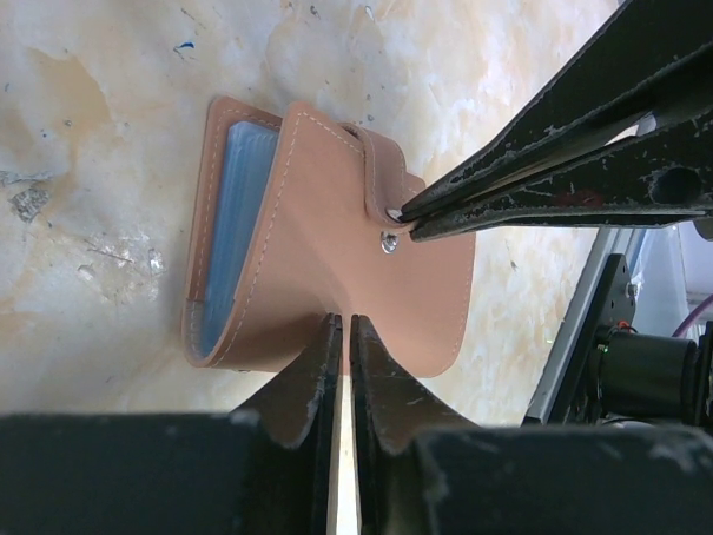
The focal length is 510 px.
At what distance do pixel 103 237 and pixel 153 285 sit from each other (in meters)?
0.02

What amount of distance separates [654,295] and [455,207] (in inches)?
19.58

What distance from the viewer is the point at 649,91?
0.325 feet

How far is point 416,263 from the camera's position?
176 mm

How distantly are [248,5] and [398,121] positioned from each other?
0.08m

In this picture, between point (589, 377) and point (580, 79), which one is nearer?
point (580, 79)

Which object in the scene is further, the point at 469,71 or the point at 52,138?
the point at 469,71

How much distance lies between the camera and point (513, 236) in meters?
0.29

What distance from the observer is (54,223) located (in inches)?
4.48

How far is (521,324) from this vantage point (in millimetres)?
306

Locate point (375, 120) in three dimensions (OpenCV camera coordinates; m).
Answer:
(0.007, -0.057, 0.197)

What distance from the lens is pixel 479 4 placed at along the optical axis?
0.25 m

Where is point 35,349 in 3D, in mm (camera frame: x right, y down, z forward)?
(-72, 18, 112)

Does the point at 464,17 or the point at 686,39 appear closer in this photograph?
the point at 686,39

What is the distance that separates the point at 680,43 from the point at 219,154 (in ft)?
0.36

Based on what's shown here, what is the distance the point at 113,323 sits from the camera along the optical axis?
0.12 metres

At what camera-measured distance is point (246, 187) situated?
0.473 feet

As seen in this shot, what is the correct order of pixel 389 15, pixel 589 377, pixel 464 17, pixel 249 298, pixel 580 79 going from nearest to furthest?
pixel 580 79 < pixel 249 298 < pixel 389 15 < pixel 464 17 < pixel 589 377

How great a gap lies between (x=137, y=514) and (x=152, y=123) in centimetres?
12.0

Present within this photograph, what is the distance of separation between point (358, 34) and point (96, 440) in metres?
0.18

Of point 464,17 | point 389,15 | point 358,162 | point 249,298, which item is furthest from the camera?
point 464,17

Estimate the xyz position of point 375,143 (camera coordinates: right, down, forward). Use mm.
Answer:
(6, -39, 160)

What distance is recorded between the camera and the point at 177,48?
13.4 centimetres
